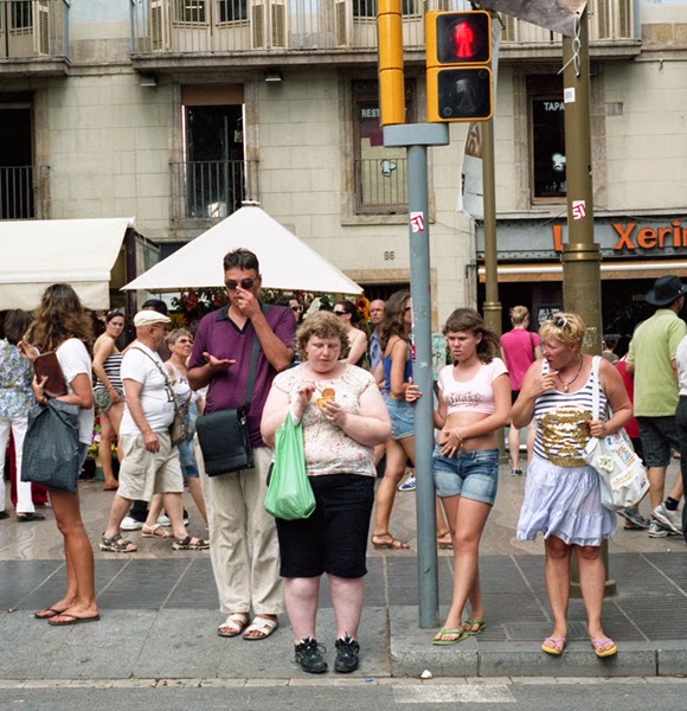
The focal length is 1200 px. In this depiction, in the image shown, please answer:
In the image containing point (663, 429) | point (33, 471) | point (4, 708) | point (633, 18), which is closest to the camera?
point (4, 708)

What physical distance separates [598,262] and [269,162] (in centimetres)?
1478

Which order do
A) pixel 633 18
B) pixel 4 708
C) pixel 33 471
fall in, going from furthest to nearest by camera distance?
pixel 633 18
pixel 33 471
pixel 4 708

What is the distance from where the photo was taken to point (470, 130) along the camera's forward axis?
12109mm

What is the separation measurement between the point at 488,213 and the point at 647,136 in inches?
334

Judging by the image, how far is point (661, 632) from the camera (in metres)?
6.15

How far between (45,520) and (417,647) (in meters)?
5.02

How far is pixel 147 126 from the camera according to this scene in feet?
69.4

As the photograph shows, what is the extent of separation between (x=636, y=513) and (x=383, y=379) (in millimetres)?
2225

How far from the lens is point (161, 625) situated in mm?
6508

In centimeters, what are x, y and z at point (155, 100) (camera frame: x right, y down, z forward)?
(-331, -450, 2116)

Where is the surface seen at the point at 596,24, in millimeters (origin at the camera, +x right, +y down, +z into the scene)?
(4349, -5693, 20641)

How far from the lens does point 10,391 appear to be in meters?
10.6

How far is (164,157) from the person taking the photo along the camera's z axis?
21156 mm

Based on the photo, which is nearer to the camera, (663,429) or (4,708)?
(4,708)

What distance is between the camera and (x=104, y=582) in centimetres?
754

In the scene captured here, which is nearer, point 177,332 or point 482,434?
point 482,434

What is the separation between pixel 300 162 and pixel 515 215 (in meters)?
3.87

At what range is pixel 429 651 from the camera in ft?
19.1

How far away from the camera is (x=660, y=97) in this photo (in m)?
20.9

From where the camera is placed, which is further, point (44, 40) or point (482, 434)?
point (44, 40)

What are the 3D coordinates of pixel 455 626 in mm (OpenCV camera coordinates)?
(559, 1351, 5992)

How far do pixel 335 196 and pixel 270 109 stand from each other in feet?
6.23
